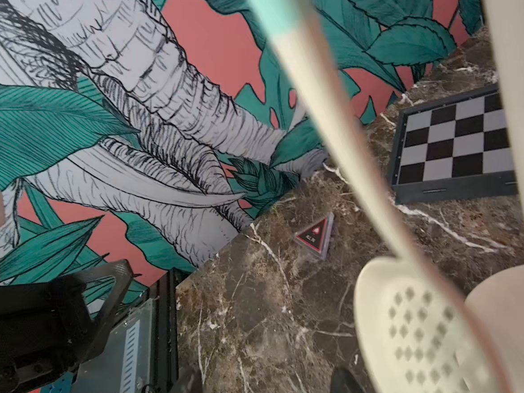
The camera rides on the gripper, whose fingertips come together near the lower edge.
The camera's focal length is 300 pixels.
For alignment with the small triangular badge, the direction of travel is right.
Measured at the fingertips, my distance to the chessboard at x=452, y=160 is 32.7 centimeters.
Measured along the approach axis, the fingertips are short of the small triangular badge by 30.7 centimeters.
